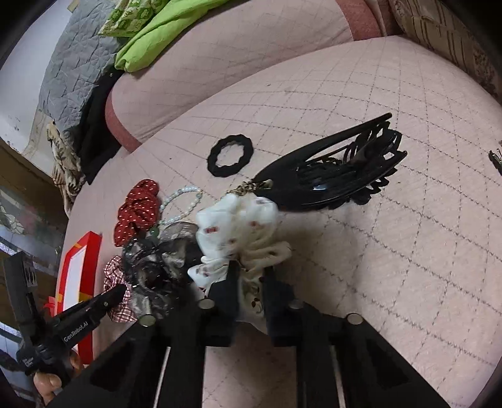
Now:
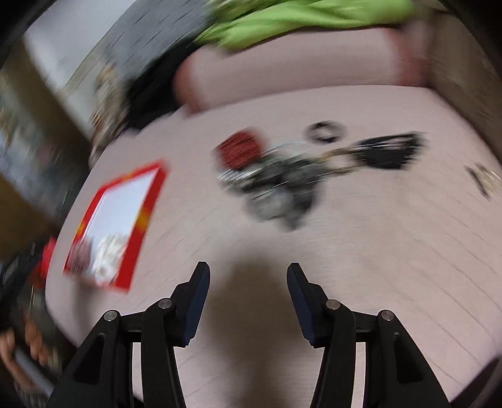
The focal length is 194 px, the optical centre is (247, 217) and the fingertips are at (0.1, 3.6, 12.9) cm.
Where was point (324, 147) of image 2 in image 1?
[226, 185]
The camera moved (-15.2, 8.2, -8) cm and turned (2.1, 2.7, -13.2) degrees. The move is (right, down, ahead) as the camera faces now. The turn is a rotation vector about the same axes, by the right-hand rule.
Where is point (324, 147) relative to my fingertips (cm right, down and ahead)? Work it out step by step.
Match in image 1: (226, 185)
Lens distortion: too large to triangulate
Estimated depth ~ 27.6 cm
Right of the camera ~ 12.3 cm
Down from the camera ~ -11.1 cm
Offset = (right, down, depth) - fingertips = (12.3, -11.1, 27.6) - (0.1, 3.6, 12.9) = (12.2, -14.7, 14.7) cm
If I closed now, would that point be between the fingertips? no
